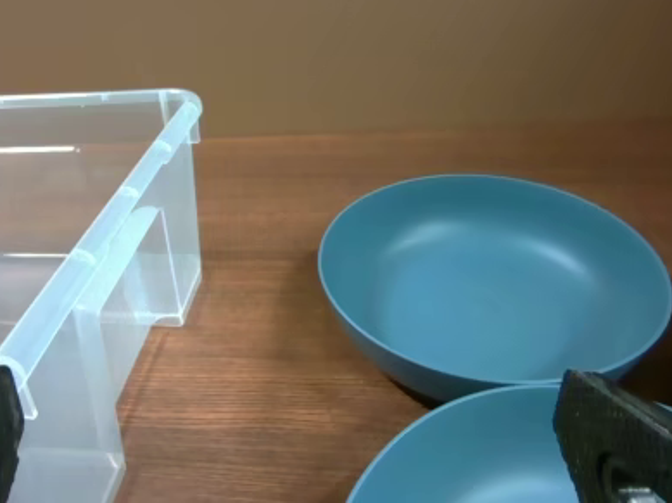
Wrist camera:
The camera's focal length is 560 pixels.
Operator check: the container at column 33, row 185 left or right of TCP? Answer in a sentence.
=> The lateral correction needed for the container at column 33, row 185 is to the left.
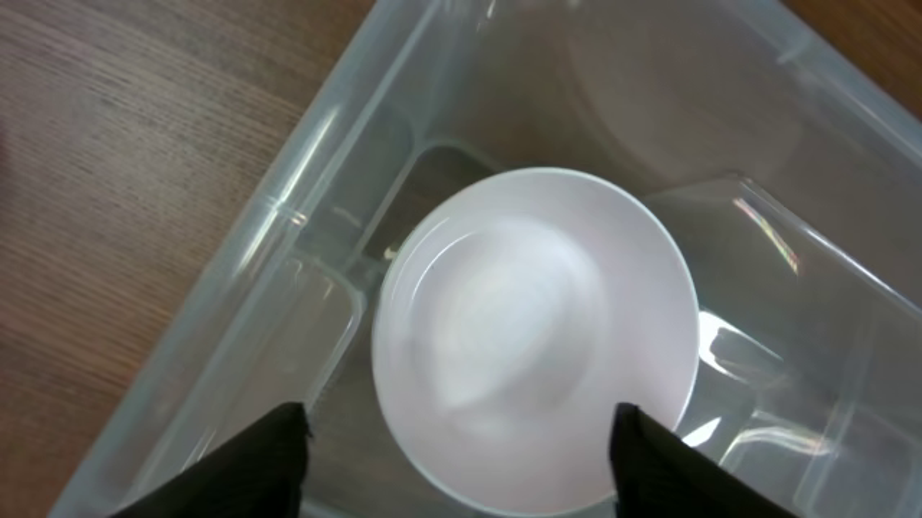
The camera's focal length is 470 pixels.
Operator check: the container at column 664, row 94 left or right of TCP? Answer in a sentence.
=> The lateral correction needed for the container at column 664, row 94 is to the right.
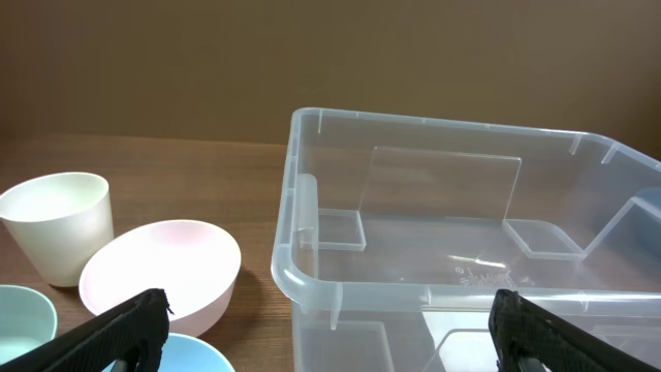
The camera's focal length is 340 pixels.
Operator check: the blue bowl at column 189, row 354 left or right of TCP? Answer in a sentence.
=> The lateral correction needed for the blue bowl at column 189, row 354 is to the left.
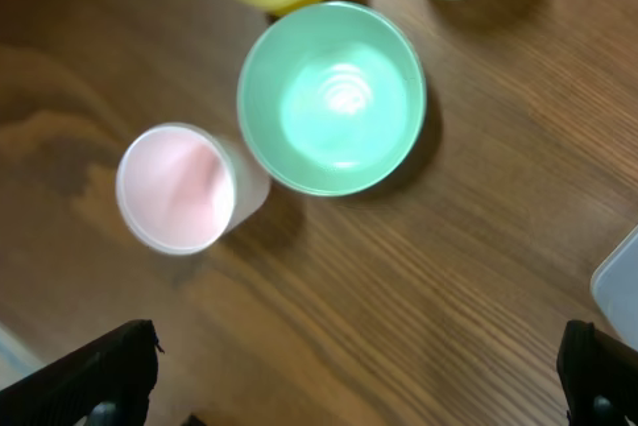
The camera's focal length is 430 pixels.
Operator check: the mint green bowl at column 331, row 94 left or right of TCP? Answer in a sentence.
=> The lateral correction needed for the mint green bowl at column 331, row 94 is to the left.
